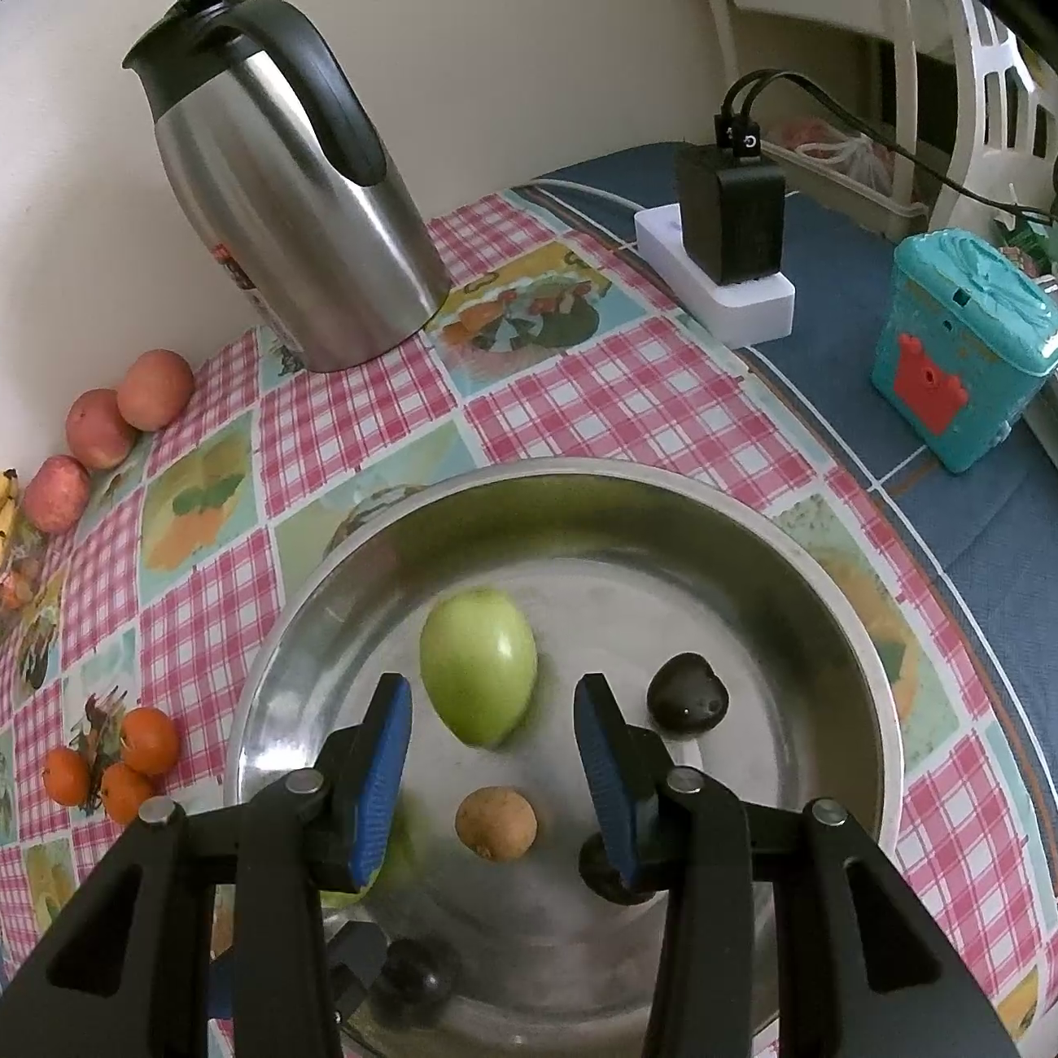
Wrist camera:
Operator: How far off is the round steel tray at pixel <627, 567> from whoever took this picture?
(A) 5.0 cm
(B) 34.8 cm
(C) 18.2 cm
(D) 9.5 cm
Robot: C
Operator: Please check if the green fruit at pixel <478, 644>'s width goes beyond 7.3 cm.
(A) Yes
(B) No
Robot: B
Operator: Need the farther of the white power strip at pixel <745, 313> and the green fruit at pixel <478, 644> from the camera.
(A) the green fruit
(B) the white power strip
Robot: B
